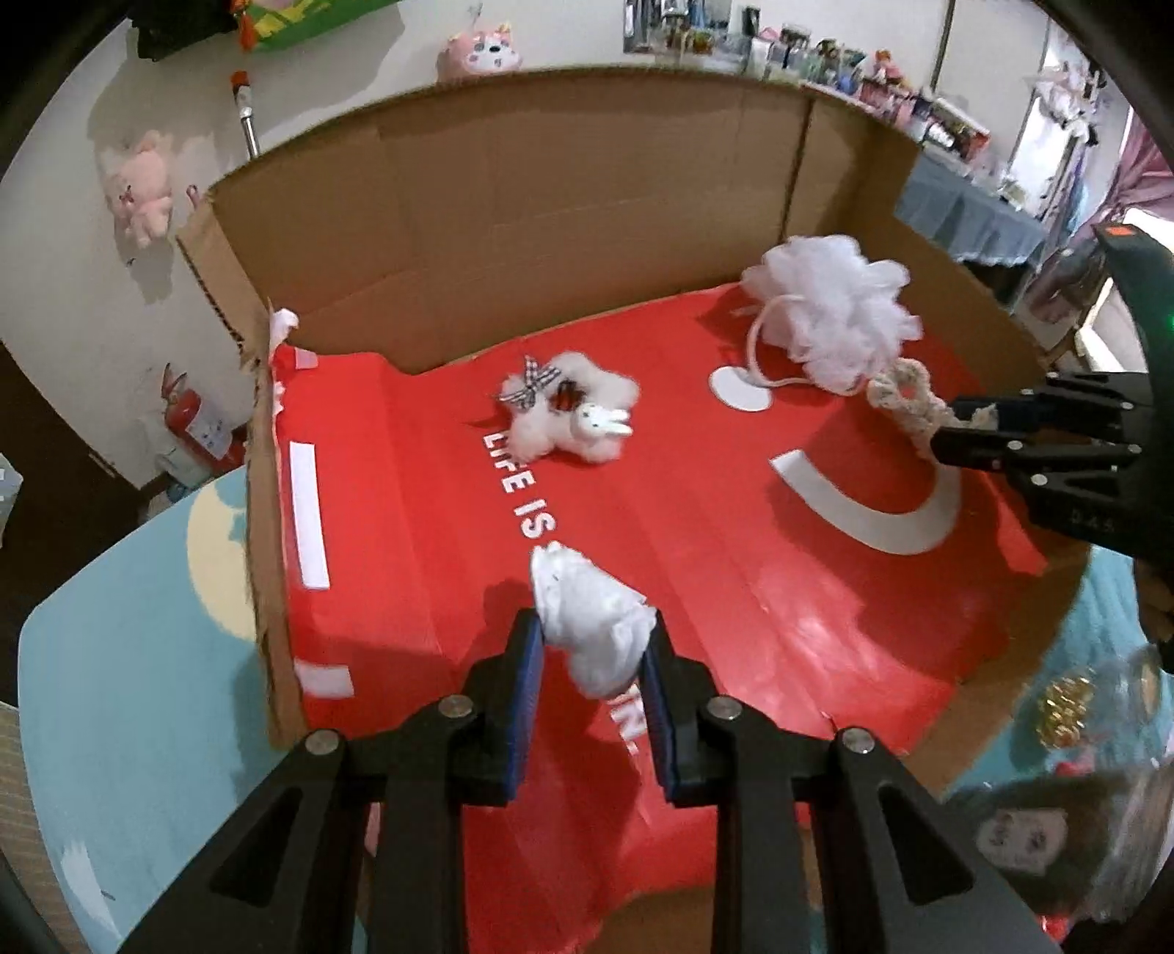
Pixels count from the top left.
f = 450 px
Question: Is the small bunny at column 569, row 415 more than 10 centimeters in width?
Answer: no

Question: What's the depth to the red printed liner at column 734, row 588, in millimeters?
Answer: 163

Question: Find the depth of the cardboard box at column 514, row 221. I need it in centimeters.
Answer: 16.5

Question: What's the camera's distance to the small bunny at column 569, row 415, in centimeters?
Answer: 18.0

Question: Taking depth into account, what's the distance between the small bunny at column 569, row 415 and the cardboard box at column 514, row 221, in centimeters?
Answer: 9.2

